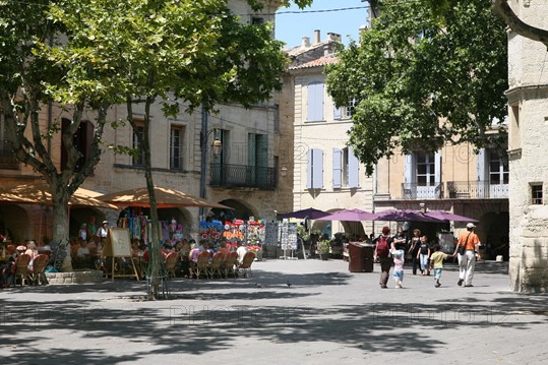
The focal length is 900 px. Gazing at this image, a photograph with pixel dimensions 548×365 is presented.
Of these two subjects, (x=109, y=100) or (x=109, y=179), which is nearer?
(x=109, y=100)

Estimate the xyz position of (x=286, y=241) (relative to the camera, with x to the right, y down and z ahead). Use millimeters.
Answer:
(535, 2588, 39353)

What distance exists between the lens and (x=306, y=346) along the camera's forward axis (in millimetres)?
10663

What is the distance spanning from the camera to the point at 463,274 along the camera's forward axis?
77.4 ft

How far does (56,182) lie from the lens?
22285 mm

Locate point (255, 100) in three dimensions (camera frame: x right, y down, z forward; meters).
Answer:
(-0.49, -2.19, 23.81)

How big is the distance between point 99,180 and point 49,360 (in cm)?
2412

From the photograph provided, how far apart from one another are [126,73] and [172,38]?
3.88 feet

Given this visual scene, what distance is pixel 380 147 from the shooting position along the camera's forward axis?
32924mm

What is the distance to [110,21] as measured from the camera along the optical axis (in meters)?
16.6

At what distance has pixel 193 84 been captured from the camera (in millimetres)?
17613

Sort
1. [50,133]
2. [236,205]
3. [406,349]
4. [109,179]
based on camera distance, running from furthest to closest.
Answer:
[236,205]
[109,179]
[50,133]
[406,349]

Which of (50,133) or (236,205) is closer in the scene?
(50,133)

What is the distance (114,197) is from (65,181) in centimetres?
320

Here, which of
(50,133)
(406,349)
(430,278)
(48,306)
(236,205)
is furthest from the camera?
(236,205)

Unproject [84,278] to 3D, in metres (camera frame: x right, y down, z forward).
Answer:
(-4.77, 2.41, 22.61)

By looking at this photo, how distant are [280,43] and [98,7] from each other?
782cm

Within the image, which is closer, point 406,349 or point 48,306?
point 406,349

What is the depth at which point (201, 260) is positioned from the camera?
2525cm

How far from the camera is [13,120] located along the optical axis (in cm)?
2212

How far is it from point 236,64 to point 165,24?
678cm

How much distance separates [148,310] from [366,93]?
18.9 metres

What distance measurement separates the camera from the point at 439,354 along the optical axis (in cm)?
1022
